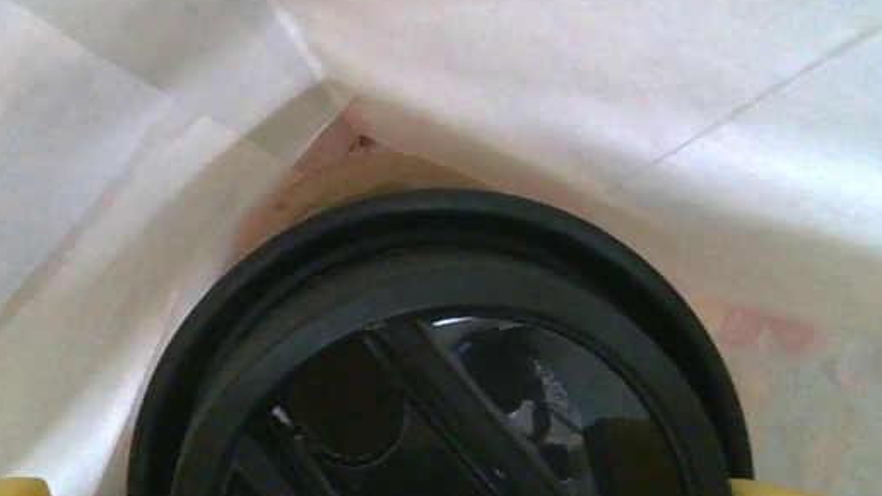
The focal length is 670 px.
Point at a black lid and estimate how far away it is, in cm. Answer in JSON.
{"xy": [441, 440], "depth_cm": 9.5}
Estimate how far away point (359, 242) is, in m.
0.105
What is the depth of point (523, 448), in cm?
9.2
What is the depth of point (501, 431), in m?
0.092
